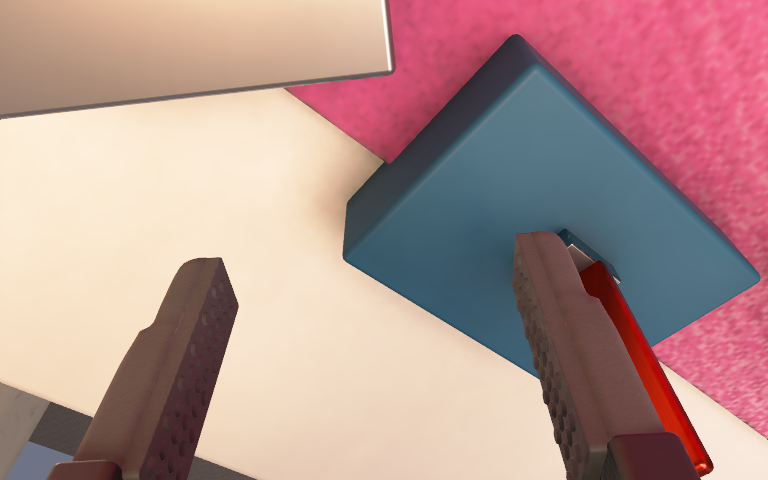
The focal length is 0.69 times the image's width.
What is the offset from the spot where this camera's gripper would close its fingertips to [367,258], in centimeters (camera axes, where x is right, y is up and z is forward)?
(-0.3, 0.0, 7.5)

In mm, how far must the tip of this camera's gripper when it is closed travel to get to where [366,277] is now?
134

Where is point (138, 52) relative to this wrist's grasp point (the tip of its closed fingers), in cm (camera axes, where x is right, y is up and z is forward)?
(-5.2, 5.0, -1.1)

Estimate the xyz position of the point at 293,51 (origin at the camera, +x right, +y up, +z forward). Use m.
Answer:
(-0.020, 0.042, 0.120)

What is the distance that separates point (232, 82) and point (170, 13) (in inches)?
0.73

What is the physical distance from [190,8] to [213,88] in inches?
0.70

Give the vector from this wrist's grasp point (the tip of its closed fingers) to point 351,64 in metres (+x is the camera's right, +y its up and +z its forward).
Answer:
(-0.004, 0.048, -0.009)

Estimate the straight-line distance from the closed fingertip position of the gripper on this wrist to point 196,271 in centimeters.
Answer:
4.0

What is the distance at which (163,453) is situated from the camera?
90 mm

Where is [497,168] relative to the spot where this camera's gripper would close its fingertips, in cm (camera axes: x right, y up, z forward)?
(4.2, 3.2, 5.2)

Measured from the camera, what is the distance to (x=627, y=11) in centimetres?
18.2

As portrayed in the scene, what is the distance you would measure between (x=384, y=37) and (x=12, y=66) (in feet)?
0.279

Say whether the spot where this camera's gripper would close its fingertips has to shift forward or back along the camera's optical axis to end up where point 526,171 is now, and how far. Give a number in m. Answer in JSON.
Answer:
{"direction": "forward", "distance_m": 0.052}

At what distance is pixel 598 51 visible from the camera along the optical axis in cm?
19.0

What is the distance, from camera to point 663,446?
0.077 meters

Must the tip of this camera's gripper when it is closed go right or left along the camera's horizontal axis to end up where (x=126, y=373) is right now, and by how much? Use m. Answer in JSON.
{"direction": "left", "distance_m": 0.045}

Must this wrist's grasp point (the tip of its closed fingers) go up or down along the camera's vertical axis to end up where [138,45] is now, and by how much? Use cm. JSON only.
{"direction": "up", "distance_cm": 5.1}

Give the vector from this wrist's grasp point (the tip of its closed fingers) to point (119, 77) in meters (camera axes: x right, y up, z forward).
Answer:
(-0.058, 0.045, -0.007)

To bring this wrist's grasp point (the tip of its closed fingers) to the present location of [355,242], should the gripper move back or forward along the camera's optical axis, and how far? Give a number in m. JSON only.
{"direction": "forward", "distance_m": 0.073}

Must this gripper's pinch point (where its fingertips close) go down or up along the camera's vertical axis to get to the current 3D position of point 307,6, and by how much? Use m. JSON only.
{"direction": "up", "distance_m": 0.058}
